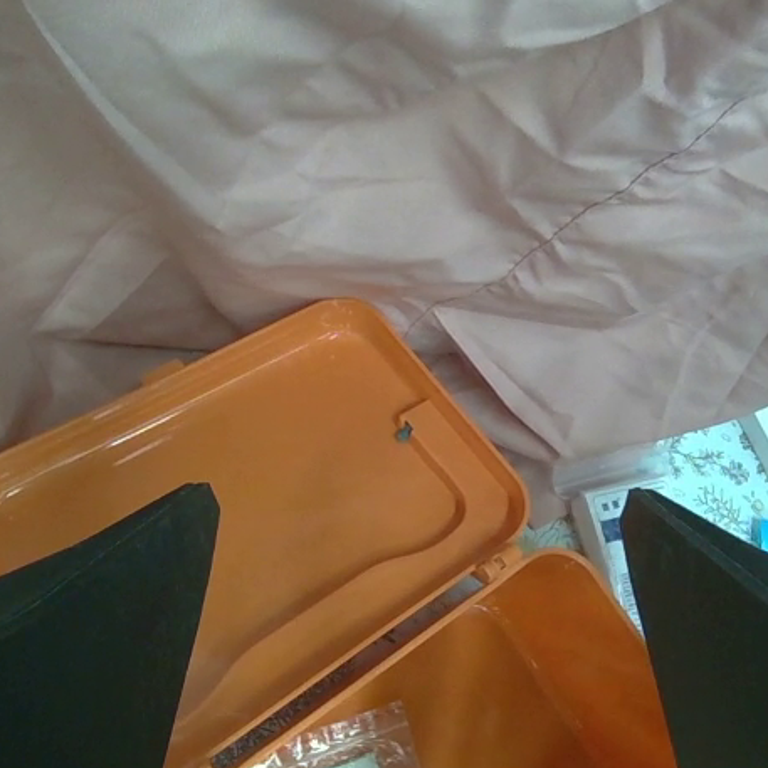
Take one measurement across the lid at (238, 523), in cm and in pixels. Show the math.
True size ~ 14.8 cm
Endpoints: (142, 389), (339, 663)
Size in pixels = sqrt((339 - 142)**2 + (663 - 389)**2) = 337 px
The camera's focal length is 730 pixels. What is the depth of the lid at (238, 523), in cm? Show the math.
Depth = focal length * true size / size in pixels = 730 * 14.8 / 337 = 32.1 cm
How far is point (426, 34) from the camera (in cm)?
17.8
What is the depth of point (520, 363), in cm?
37.3
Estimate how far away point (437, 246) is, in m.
0.28
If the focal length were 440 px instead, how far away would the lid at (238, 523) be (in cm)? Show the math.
Depth = focal length * true size / size in pixels = 440 * 14.8 / 337 = 19.3 cm
